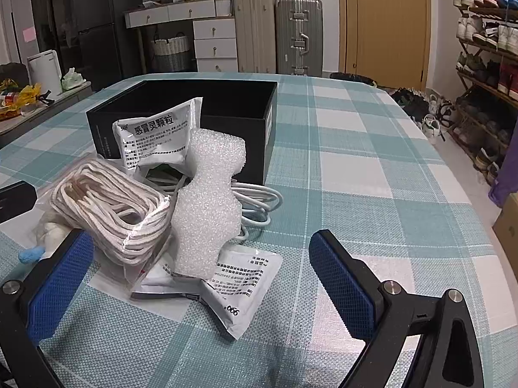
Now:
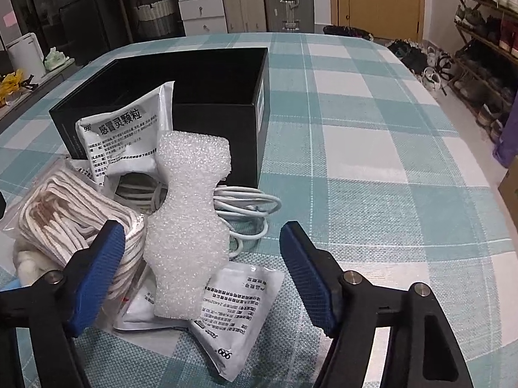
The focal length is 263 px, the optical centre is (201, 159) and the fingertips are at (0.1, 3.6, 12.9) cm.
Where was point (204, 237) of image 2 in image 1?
[222, 209]
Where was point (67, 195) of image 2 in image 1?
[100, 178]
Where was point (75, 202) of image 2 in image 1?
[108, 184]
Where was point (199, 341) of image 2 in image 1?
[208, 305]
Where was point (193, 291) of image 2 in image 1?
[209, 253]
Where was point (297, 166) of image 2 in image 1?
[296, 180]
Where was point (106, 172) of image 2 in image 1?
[138, 164]
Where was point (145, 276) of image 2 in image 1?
[165, 250]
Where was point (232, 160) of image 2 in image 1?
[246, 155]
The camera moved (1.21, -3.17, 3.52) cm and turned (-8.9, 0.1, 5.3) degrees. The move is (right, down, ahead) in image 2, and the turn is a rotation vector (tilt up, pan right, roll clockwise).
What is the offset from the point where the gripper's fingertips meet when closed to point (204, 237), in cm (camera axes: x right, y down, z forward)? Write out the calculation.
Match in image 1: (222, 209)
Lens distortion: small
Corrected for the turn = (222, 209) rotated by (8.9, -0.1, -5.3) degrees = (224, 166)
Shift in y = 166 - 237 = -71 px
Pixels from centre = 166 - 159 = 7 px
Depth = (focal length * move down - pixels from centre * move ahead) / shift = (263 * (-3.17) - 7 * 3.52) / (-71) = (-833.71 - 24.64) / (-71) = -858.35 / (-71) = 12.1 cm
Right of the camera = (x - centre x) * depth / focal length = (204 - 201) * 12.1 / 263 = 0.1 cm
Down from the camera = (y - centre y) * depth / focal length = (237 - 159) * 12.1 / 263 = 3.6 cm
Offset = (right, down, depth) - fingertips = (0.1, 3.6, 12.1) - (0.1, 3.6, 12.9) = (0.0, 0.0, -0.8) cm
Between the fingers? yes
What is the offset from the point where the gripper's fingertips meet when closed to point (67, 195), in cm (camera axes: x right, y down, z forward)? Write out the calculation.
Match in image 1: (100, 178)
Lens distortion: significant, but it mostly cancels in the depth
Corrected for the turn = (100, 178) rotated by (8.9, -0.1, -5.3) degrees = (100, 146)
Shift in y = 146 - 195 = -49 px
Pixels from centre = 146 - 159 = -13 px
Depth = (focal length * move down - pixels from centre * move ahead) / shift = (263 * (-3.17) - (-13) * 3.52) / (-49) = (-833.71 - (-45.76)) / (-49) = -787.95 / (-49) = 16.1 cm
Right of the camera: about -9.2 cm
Down from the camera: about 2.5 cm
Offset = (right, down, depth) - fingertips = (-9.2, 2.5, 16.1) - (0.1, 3.6, 12.9) = (-9.3, -1.1, 3.2) cm
Between the fingers? no
